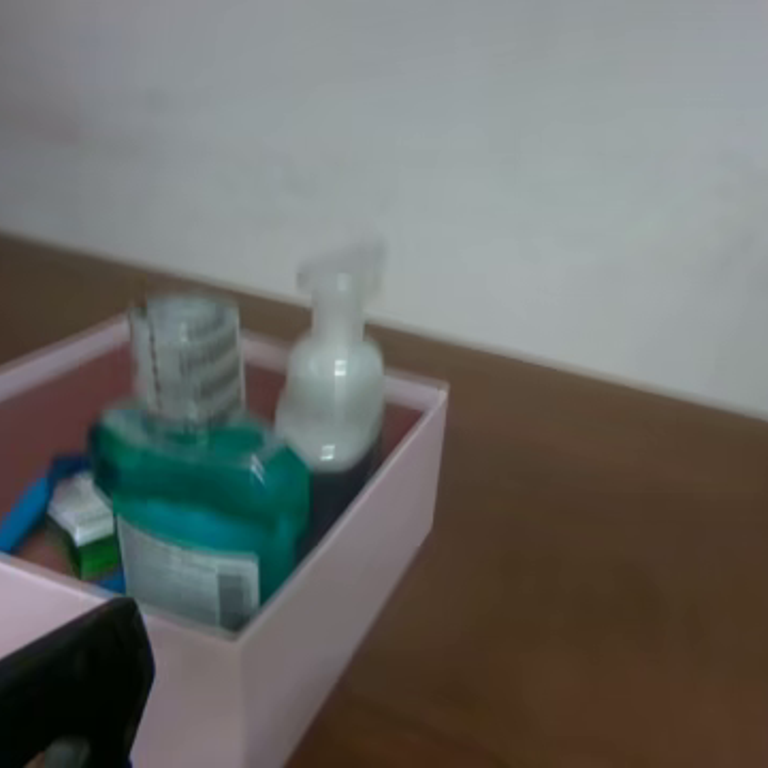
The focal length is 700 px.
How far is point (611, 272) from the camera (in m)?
0.598
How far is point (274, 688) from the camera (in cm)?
24.0
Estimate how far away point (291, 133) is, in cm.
63.3
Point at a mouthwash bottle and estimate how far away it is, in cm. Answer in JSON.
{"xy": [201, 478], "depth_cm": 21.7}
